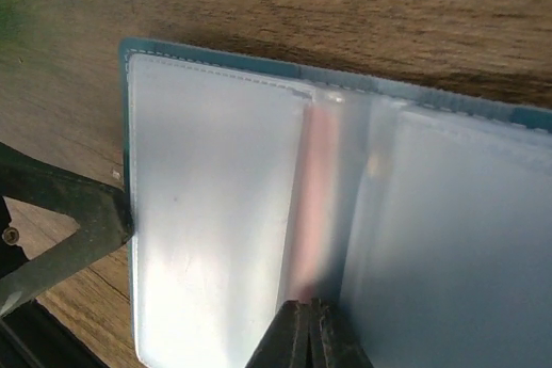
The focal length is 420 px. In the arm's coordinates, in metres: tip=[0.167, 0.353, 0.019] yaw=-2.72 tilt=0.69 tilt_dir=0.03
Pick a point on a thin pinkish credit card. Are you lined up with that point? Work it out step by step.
Thin pinkish credit card: pixel (315, 187)
Going straight down, the gripper lands at: (313, 323)
Offset right in the picture ≈ 0.001 m
Offset up in the picture ≈ 0.032 m
Picture right, in the arm's axes = (cos(yaw), sin(yaw)) = (cos(-2.72), sin(-2.72)) = (-0.912, -0.409)
Picture up, in the arm's axes = (-sin(yaw), cos(yaw)) = (0.409, -0.912)
Move = offset right × picture right + offset up × picture up = 0.001 × (-0.912, -0.409) + 0.032 × (0.409, -0.912) = (0.012, -0.030) m
Goal = tip + move = (0.167, 0.353) + (0.012, -0.030) = (0.179, 0.323) m
Distance to move = √(0.012² + (-0.030)²) = 0.032 m
Lined up (within 0.02 m)? 0.032 ≥ 0.02, so no
